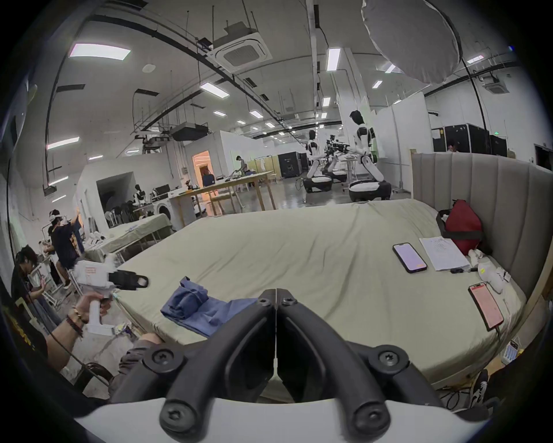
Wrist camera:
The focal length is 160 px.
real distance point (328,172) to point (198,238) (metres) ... 4.48
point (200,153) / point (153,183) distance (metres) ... 2.65
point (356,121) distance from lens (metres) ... 2.10
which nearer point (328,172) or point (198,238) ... point (198,238)
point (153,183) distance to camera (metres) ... 5.98
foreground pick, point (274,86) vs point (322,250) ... point (322,250)
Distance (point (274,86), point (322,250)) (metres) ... 8.84
